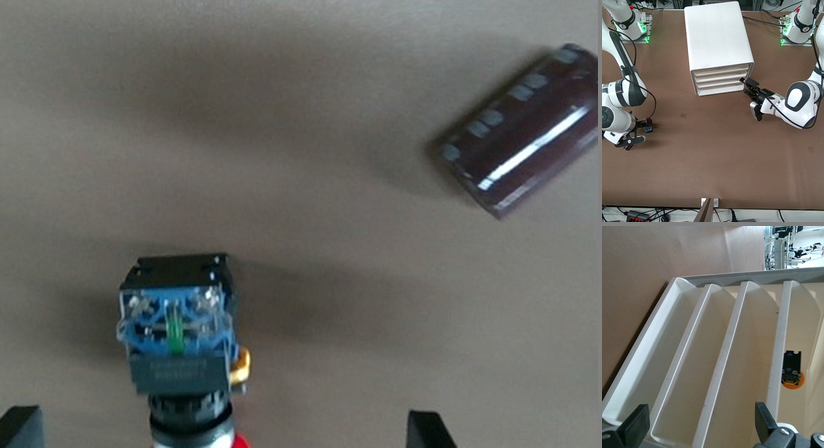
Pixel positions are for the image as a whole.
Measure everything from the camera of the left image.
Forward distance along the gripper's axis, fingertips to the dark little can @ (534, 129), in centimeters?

~2.8 centimeters

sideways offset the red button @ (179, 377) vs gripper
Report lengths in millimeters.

Left 19 millimeters

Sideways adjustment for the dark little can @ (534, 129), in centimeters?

Right 9.0 centimeters

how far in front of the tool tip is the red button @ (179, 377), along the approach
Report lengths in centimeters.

~3.9 centimeters

